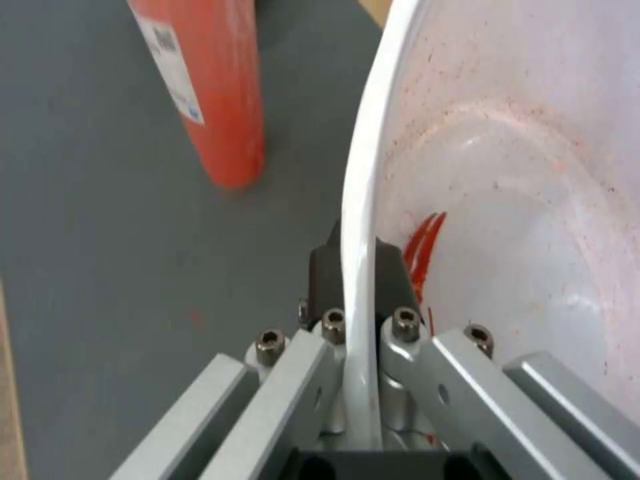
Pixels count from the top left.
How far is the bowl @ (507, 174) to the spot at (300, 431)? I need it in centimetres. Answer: distance from the bowl @ (507, 174) to the spot at (300, 431) is roughly 15.6 centimetres
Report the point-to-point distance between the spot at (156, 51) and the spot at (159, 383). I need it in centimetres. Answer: The actual distance between the spot at (156, 51) and the spot at (159, 383) is close to 17.0 centimetres.
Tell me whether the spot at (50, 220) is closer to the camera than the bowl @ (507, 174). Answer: no
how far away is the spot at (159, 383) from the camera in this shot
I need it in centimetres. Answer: In camera coordinates, the spot at (159, 383) has a depth of 23.4 centimetres.
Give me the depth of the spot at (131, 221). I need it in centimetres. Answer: The camera is separated from the spot at (131, 221) by 27.9 centimetres.
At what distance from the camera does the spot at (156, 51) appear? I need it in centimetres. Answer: The camera is separated from the spot at (156, 51) by 19.3 centimetres.
